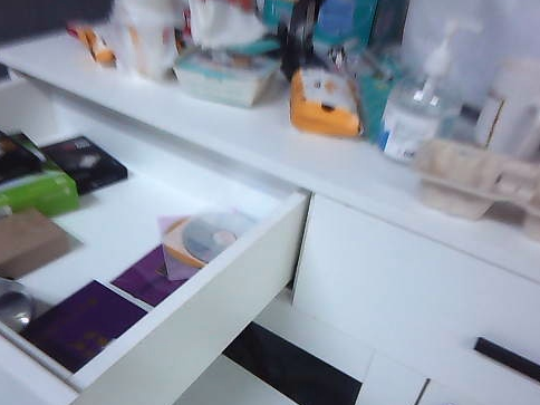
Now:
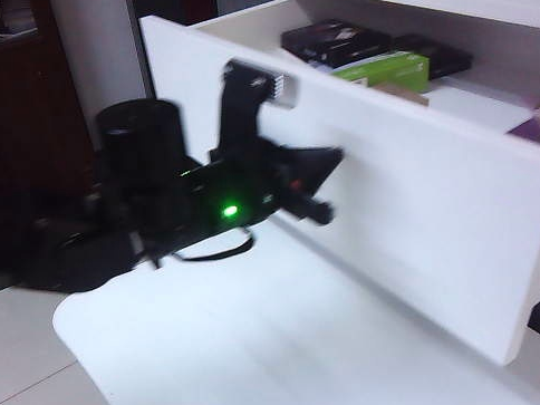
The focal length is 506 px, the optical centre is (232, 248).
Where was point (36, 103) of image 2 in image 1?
out of view
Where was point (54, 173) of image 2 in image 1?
out of view
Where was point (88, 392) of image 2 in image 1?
out of view
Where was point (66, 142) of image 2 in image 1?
out of view
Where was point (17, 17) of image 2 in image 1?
out of view
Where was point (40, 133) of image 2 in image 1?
out of view
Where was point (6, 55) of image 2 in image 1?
out of view
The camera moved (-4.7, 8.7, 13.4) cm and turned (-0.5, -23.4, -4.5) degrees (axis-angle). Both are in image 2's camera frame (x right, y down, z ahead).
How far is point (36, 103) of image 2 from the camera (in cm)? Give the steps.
In image 1: out of view, so can't triangulate
Depth by eye ≈ 220.8 cm
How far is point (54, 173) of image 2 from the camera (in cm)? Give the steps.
In image 1: out of view, so can't triangulate
Depth by eye ≈ 242.7 cm
